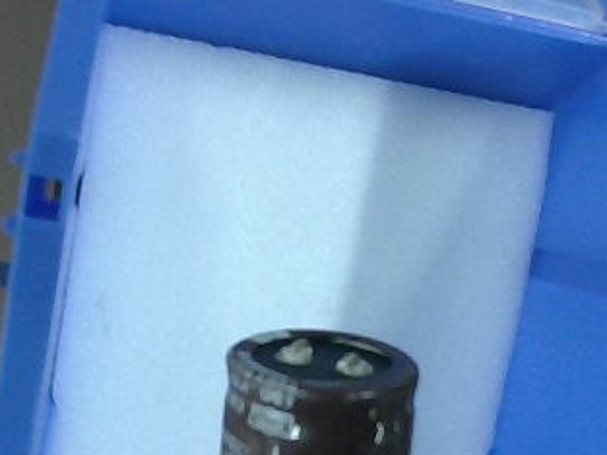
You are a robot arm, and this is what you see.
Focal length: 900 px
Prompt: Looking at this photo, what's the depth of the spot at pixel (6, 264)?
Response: Approximately 33.8 cm

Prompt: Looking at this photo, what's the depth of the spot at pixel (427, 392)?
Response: Approximately 36.9 cm

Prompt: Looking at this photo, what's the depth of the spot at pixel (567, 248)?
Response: Approximately 35.6 cm

